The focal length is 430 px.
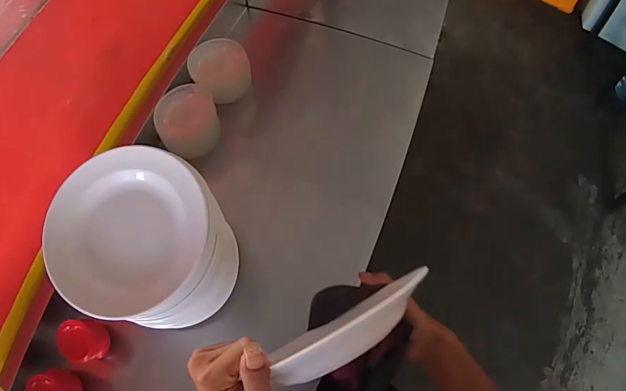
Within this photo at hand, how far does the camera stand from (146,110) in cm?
76.8

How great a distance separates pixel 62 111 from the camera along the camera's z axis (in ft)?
1.91

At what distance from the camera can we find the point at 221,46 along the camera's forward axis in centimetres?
81.8

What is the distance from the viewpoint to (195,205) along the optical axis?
0.49 m

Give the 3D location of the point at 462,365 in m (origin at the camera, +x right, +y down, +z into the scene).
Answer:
(0.172, 0.189, 0.438)

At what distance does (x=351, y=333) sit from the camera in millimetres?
325

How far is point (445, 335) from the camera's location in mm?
451

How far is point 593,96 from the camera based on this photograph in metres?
1.93

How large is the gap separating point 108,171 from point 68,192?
0.06 meters

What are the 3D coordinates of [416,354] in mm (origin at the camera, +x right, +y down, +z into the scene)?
(128, 191, 489)

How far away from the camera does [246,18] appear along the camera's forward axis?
995mm

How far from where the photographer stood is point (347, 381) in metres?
0.52

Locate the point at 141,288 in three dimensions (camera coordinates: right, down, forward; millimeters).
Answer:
(-195, 108, 459)

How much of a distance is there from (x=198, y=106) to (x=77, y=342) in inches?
18.58
